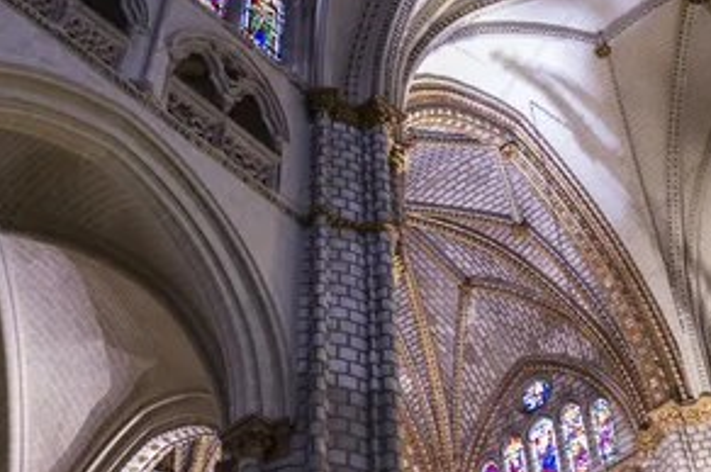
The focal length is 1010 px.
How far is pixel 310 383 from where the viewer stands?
796 centimetres

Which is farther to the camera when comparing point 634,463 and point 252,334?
point 634,463

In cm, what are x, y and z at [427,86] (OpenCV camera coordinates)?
(106, -221, 1469)

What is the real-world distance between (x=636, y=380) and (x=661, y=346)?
699mm

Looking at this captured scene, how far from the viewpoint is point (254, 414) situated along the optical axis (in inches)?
307

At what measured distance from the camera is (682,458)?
47.6 ft

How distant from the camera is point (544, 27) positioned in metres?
14.8

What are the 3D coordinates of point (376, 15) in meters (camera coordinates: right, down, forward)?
(0.24, -2.57, 11.64)

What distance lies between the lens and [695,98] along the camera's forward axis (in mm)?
15742

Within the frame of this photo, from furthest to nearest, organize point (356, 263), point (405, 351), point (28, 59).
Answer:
point (405, 351) → point (356, 263) → point (28, 59)

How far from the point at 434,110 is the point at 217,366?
7.15 metres

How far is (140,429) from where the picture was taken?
11.4 metres

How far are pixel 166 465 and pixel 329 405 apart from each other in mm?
6916

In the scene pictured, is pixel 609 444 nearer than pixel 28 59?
No

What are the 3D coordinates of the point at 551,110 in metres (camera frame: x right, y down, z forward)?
(3.17, -2.03, 16.04)

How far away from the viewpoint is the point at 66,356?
11.1 metres

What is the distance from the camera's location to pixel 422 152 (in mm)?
16901

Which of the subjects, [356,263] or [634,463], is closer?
[356,263]

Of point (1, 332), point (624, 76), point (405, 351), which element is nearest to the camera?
point (1, 332)

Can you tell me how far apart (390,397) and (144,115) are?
10.1ft

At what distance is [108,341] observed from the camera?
1112cm

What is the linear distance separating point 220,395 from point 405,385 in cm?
1122

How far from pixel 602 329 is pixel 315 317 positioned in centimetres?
949
